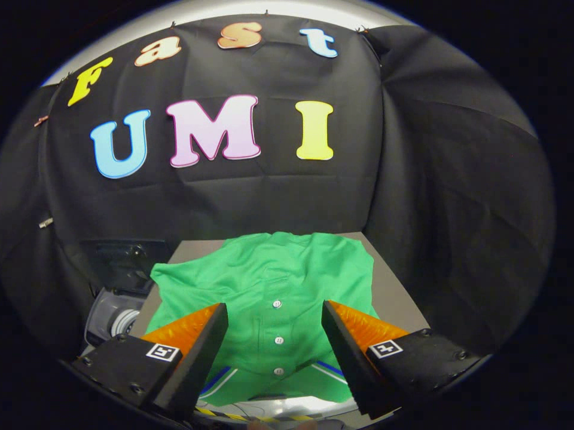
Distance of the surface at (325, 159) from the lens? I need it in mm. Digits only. 805
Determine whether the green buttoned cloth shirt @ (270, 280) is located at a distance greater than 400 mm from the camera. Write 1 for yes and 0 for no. 0
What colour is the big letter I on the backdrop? The letter I is yellow.
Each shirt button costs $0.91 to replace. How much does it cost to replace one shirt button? $0.91 per button
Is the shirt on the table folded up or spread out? The shirt is spread out on the table.
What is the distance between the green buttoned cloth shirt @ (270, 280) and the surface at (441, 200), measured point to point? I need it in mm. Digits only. 680
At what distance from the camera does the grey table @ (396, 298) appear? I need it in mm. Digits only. 214
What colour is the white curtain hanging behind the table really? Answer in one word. Black
